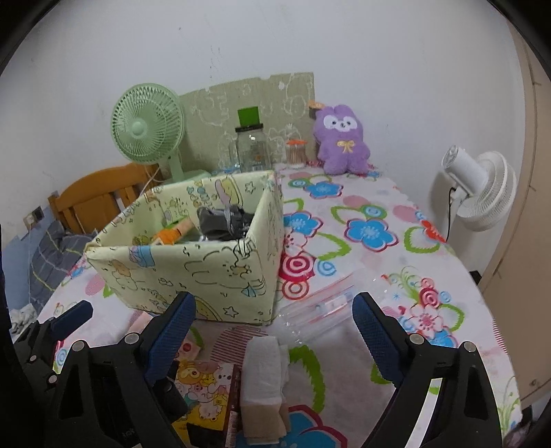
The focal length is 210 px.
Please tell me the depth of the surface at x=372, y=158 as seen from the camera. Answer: I'd say 59.6 centimeters.
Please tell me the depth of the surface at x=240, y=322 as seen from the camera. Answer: I'd say 19.2 centimeters.
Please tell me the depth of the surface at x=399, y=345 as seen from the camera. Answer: I'd say 6.3 centimeters.
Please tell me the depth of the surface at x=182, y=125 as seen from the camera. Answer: I'd say 41.4 centimeters.
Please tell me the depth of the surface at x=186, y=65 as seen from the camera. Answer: I'd say 45.7 centimeters.
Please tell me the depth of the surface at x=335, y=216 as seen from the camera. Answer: I'd say 33.2 centimeters.
